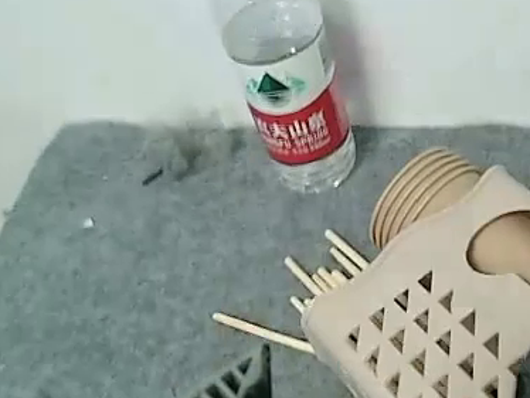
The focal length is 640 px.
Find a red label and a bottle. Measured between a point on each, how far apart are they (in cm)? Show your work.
Red label: pixel (303, 136), depth ~ 42.7 cm
Bottle: pixel (267, 9), depth ~ 36.7 cm
Gap across the image ~ 6.5 cm
Depth gap = 42.7 - 36.7 = 6.0 cm
Straight-line distance = sqrt(gap across the image**2 + depth gap**2) = sqrt(6.5**2 + 6.0**2) = 8.8 cm
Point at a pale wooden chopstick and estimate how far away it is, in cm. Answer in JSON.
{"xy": [247, 327], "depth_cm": 40.7}
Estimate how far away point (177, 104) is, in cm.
53.4
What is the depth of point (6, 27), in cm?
51.1
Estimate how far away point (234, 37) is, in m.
0.384
